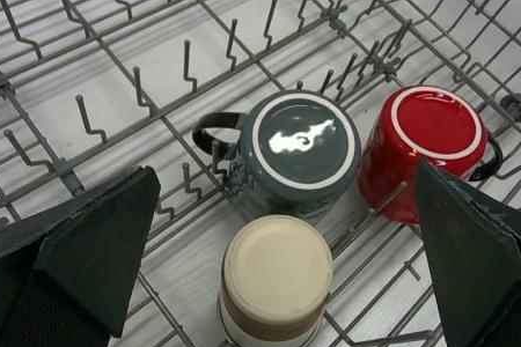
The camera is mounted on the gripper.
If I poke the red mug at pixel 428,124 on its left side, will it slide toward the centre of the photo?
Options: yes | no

no

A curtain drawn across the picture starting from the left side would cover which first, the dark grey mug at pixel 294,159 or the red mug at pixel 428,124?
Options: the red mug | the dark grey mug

the dark grey mug

